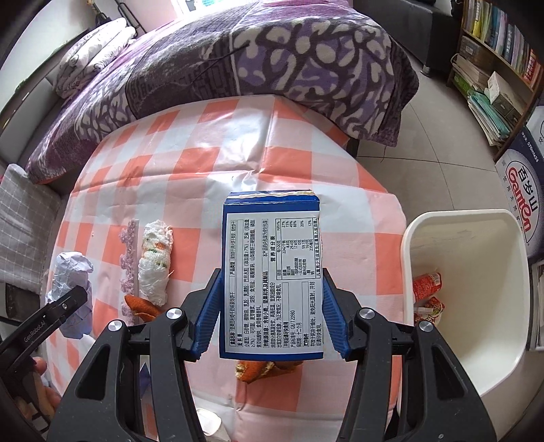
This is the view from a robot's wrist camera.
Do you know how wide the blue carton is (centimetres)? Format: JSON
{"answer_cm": 5.4}
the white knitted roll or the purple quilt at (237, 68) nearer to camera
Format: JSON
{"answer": "white knitted roll"}
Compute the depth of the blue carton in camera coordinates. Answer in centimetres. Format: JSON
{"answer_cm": 10.9}
